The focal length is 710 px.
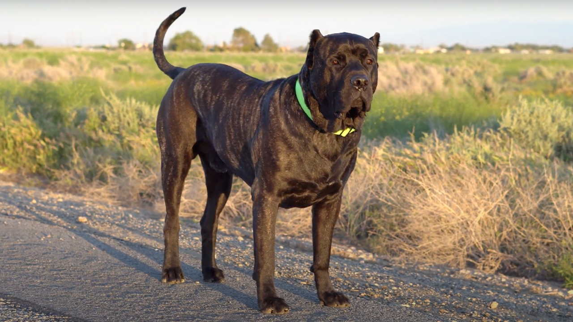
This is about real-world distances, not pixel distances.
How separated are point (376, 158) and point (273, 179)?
506cm

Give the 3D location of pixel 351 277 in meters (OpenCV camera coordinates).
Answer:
(0.57, 1.03, 6.28)

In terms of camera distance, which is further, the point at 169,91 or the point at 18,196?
the point at 18,196

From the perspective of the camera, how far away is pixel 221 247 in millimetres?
7414

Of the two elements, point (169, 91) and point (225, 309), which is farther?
point (169, 91)

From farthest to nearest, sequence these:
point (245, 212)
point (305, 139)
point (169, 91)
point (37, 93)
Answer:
point (37, 93)
point (245, 212)
point (169, 91)
point (305, 139)

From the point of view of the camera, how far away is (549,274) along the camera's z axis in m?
7.54

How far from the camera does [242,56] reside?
7425cm

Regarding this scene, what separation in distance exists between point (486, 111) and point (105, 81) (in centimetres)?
1343

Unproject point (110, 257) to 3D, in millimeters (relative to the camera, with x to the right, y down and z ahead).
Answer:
(-1584, 872, 6418)

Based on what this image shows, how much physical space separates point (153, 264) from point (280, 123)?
210 centimetres

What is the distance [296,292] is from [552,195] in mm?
3971

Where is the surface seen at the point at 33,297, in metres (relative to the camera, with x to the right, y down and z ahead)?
(-1.82, 0.99, 5.14)

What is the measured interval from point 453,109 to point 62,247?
1120cm

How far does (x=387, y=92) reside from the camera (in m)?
21.0

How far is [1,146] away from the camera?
13562 mm

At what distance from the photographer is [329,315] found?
491 cm

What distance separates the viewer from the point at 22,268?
596 centimetres

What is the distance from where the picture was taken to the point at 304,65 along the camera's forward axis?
5.02 metres

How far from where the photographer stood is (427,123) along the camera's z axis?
14359 mm

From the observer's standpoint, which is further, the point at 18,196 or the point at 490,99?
the point at 490,99

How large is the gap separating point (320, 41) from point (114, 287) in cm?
244

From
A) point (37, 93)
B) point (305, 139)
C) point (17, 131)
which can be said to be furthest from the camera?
point (37, 93)
